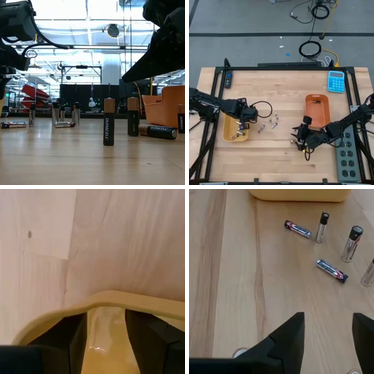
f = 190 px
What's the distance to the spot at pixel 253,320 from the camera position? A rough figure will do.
19cm
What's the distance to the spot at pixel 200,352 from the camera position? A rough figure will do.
17cm
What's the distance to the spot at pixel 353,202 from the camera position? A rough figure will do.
35cm
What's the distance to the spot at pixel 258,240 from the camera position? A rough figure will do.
27cm
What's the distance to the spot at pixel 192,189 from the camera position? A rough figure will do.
34cm
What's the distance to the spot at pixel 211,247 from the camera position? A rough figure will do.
25cm
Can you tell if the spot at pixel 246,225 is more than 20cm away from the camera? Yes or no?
yes
